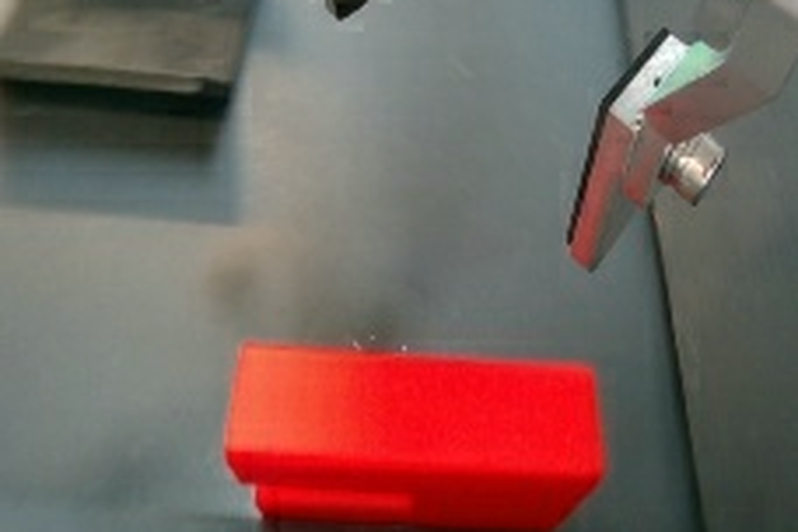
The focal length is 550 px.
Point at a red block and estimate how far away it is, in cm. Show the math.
Position in the image: (320, 435)
Opposite edges: (229, 427), (603, 452)
Apparent size = √((603 - 229)² + (452 - 427)²) = 375 px
Physical size ≈ 10.0 cm
Depth = focal length × physical size / apparent size = 550 × 10.0 / 375 = 14.7 cm
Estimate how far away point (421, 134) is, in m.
0.271
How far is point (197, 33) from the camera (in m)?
0.280
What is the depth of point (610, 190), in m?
0.119
